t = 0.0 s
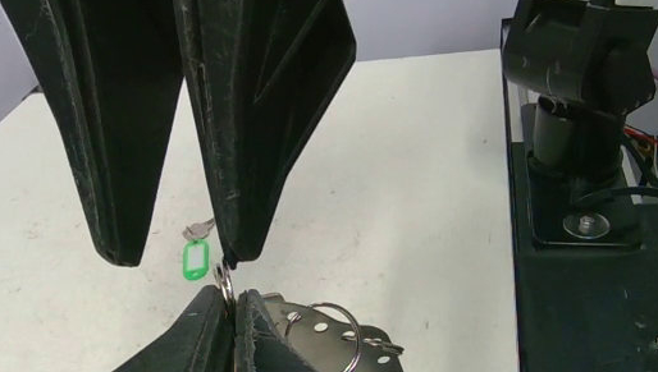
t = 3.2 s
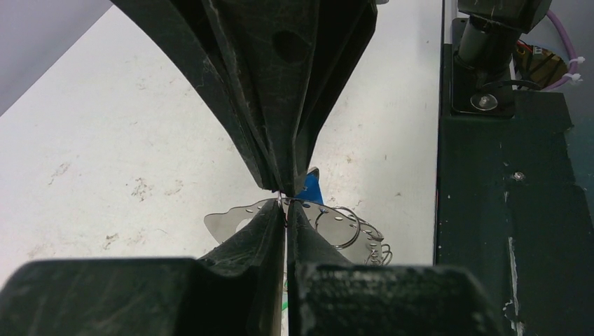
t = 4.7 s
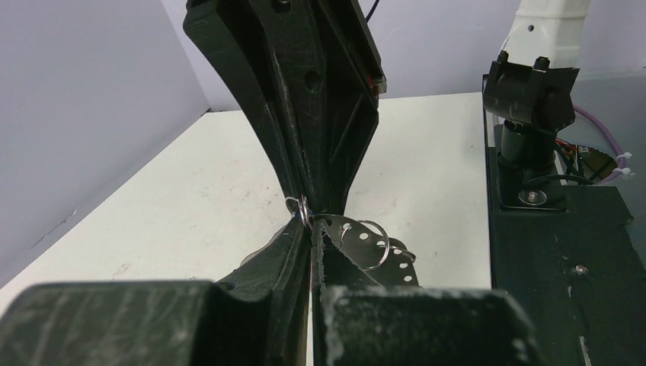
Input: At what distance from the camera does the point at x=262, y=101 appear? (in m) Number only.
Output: 0.160
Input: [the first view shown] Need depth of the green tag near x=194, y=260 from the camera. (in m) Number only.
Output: 0.473
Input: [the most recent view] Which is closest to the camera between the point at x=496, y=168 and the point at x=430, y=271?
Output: point at x=430, y=271
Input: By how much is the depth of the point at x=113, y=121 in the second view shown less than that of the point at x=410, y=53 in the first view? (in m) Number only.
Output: 0.311
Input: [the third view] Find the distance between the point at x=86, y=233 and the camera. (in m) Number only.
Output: 0.585
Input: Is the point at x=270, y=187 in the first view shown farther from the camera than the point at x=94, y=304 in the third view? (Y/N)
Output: Y
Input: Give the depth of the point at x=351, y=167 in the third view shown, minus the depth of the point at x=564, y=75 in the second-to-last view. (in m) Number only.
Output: -0.192
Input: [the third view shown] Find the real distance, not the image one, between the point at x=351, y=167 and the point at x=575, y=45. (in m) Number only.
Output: 0.325
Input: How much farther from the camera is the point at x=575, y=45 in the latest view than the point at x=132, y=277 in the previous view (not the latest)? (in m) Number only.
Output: 0.310
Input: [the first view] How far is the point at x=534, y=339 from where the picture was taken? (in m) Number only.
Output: 0.367
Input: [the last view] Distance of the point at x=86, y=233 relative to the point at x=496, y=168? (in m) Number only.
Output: 0.689
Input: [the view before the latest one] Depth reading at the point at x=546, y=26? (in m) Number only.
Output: 0.442
